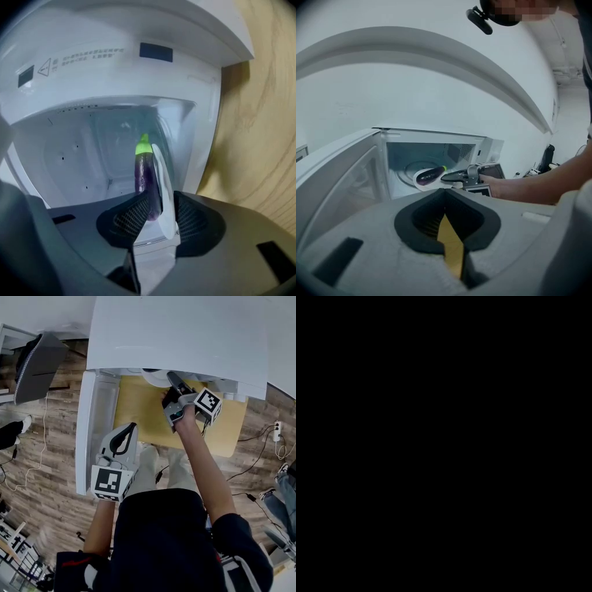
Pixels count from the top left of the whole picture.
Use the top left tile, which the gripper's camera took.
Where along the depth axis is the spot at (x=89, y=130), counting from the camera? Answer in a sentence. The distance from the camera to the spot at (x=89, y=130) is 25.0 centimeters.
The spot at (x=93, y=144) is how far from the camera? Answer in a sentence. The picture puts the spot at (x=93, y=144) at a depth of 27.3 centimeters.
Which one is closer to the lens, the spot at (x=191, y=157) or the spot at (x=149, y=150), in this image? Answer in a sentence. In this photo, of the spot at (x=191, y=157) and the spot at (x=149, y=150), the one closer to the camera is the spot at (x=191, y=157).
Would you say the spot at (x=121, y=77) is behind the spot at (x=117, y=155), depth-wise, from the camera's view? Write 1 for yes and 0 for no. 0
